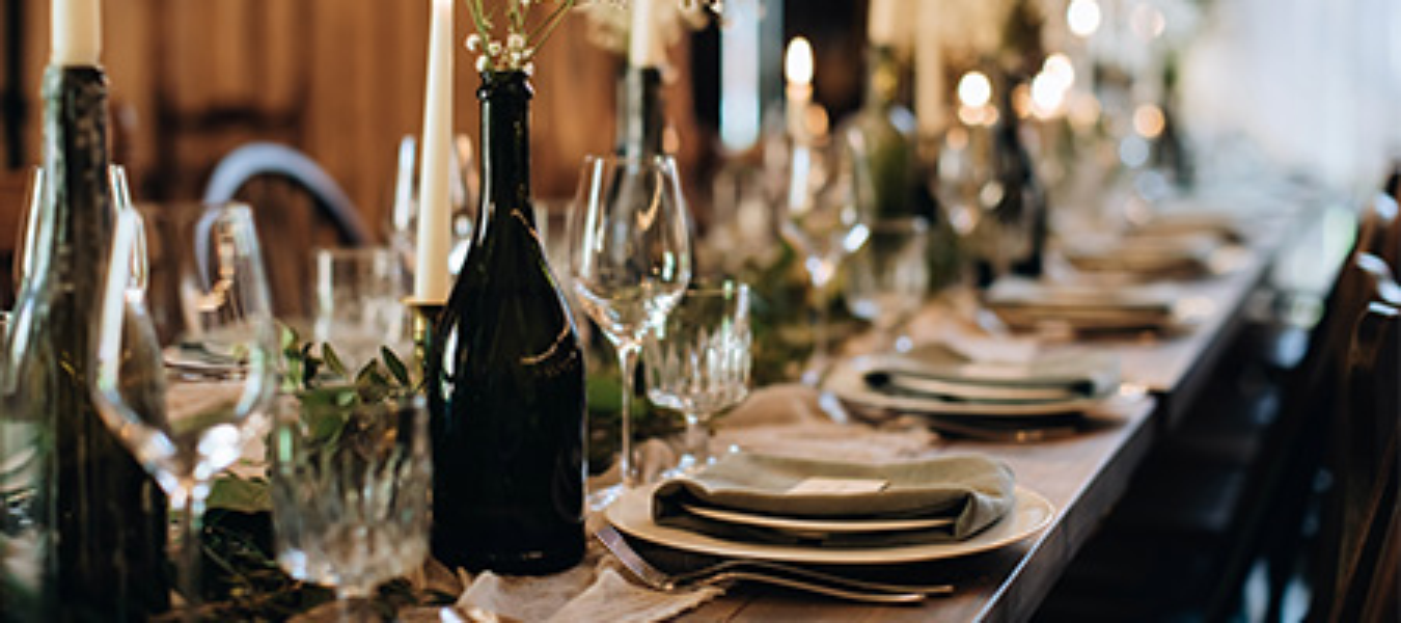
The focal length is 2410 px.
Find the bigger object: the silver fork located at (764, 577) or the tall champagne bottle located at (509, 378). -> the tall champagne bottle
Estimate the camera's range to the tall champagne bottle located at (509, 378). [metres] -> 1.39 m
How far does the stemmed wine glass located at (630, 263) sit from the white dinner plate located at (702, 543), in metres? -> 0.23 m
Ignore everything else; how wide is the stemmed wine glass located at (630, 263), in metres? -> 0.08 m
What would you say the width of the tall champagne bottle located at (509, 378) is, in metres? -> 0.09 m
Depth reading at the white dinner plate located at (702, 543), in metres? -> 1.39 m
Estimate the distance from the camera to the folded napkin located at (839, 499). [metres] -> 1.41 m
